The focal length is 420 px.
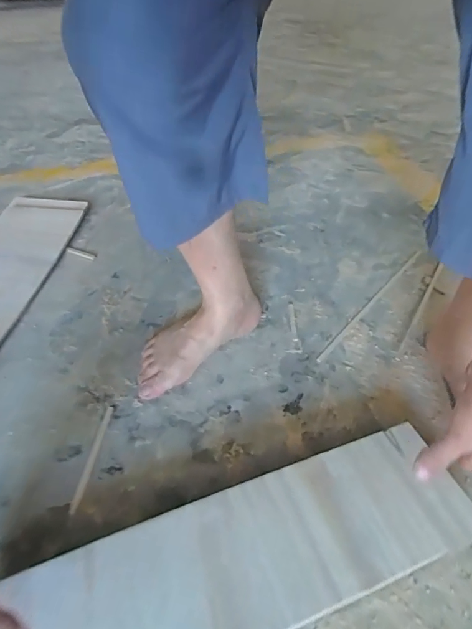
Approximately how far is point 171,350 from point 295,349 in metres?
0.21

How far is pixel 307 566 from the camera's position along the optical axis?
1.435ft

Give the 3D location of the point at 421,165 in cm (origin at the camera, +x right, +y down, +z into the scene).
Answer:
(51.2, -41.0, 116.4)

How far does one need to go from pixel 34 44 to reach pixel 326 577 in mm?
2284

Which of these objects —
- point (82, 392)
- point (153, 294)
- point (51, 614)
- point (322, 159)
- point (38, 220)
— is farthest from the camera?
point (322, 159)

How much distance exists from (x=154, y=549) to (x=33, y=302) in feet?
1.75

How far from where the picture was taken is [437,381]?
662 millimetres

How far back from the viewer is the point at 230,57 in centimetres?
39.9

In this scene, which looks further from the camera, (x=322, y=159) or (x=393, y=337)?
(x=322, y=159)

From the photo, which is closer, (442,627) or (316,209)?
(442,627)

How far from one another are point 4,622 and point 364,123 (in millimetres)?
1469

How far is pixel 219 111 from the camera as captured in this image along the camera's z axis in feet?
1.38

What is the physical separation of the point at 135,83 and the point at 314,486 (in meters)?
0.46

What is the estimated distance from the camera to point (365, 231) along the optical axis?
3.145 feet

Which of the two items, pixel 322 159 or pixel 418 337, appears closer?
pixel 418 337

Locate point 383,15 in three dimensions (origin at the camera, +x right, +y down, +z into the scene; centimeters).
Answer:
(78.4, -159.0, 223.5)

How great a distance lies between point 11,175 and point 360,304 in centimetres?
97.7

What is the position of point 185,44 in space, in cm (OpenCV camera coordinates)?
(-4.4, -23.8, 36.6)

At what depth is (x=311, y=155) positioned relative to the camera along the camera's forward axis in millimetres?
1216

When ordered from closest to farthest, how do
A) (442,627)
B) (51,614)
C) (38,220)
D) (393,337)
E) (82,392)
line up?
(51,614) → (442,627) → (82,392) → (393,337) → (38,220)

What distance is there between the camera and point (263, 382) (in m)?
0.68

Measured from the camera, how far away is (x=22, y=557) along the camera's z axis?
0.49m

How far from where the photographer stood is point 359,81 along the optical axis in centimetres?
164.9
